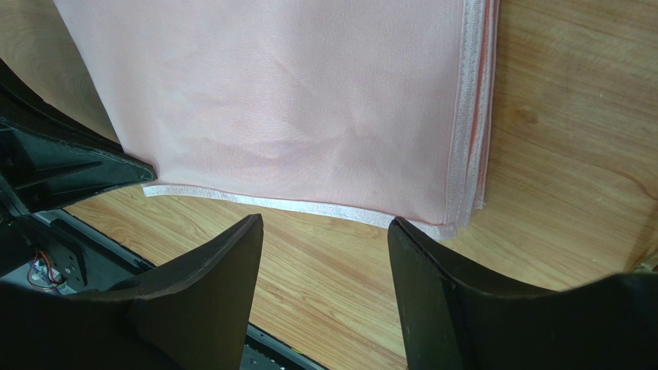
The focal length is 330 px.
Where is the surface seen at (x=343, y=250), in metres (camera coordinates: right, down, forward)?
(0.012, 0.044, 0.221)

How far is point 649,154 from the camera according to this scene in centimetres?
12.9

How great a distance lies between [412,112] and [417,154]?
22mm

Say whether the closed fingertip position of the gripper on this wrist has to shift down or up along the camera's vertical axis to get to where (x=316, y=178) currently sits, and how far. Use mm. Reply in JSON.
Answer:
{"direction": "up", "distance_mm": 20}

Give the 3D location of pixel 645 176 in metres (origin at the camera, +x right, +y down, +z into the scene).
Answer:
(0.130, -0.003, 0.133)

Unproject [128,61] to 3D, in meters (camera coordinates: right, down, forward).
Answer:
(-0.131, -0.082, 0.219)

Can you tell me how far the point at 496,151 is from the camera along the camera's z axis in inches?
5.99

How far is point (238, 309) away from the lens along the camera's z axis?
111 mm

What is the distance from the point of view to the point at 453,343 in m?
0.073

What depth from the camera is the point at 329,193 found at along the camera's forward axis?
0.657ft

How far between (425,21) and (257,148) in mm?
117

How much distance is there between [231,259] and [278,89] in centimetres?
10.9

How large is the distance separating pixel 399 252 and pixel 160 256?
284mm

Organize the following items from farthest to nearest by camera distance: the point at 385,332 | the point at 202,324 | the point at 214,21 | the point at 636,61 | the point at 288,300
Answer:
the point at 288,300, the point at 385,332, the point at 214,21, the point at 636,61, the point at 202,324

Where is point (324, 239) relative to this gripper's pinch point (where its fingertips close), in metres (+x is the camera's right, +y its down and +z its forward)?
(0.000, 0.020, 0.074)

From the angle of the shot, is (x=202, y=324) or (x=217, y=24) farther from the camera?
(x=217, y=24)

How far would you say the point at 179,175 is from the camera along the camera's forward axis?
0.247 m

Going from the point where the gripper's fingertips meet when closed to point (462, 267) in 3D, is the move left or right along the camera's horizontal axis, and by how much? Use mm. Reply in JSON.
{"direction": "right", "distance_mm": 37}

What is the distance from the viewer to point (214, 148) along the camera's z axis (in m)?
0.222

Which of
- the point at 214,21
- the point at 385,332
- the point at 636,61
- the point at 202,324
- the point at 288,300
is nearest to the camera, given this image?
the point at 202,324

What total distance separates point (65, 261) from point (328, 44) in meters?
0.443

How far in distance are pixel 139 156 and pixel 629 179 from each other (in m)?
0.290

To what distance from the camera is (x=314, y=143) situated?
18.8 cm

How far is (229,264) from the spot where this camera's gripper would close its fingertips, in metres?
0.056

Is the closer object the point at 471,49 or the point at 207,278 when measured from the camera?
the point at 207,278

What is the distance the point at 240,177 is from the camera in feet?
0.733

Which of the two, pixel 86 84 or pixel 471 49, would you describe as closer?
pixel 471 49
